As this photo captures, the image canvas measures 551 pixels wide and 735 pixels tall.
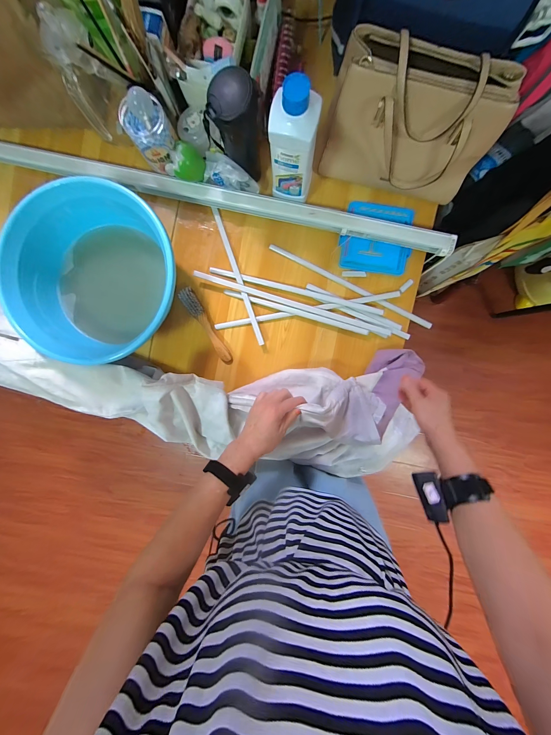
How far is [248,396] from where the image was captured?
576 mm

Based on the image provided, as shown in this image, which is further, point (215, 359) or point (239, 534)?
point (215, 359)

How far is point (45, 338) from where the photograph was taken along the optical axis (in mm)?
563

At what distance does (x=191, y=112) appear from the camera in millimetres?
554

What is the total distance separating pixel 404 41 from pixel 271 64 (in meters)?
0.27

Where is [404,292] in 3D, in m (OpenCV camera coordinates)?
(0.292, -0.171, 0.610)

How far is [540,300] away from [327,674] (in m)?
1.58

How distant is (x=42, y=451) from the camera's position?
4.808 feet

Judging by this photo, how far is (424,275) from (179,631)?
3.196 ft

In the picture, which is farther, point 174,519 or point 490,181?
point 490,181

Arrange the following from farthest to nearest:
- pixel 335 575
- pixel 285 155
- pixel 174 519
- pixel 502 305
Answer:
pixel 502 305, pixel 285 155, pixel 174 519, pixel 335 575

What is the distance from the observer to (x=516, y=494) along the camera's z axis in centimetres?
141.9

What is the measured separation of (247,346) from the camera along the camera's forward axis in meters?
0.64

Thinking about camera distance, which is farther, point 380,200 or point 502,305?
point 502,305

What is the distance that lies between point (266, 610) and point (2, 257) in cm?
73.7

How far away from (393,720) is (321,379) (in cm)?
44.6

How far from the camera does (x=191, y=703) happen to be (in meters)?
0.20

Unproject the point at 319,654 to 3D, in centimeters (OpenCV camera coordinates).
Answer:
(3.7, 24.3, 22.7)

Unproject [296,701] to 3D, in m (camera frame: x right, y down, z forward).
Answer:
(0.015, 0.246, 0.198)

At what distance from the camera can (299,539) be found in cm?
41.2

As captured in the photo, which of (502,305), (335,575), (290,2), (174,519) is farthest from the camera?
(502,305)

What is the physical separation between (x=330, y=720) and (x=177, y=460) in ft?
4.47

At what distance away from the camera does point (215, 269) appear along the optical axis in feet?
2.06
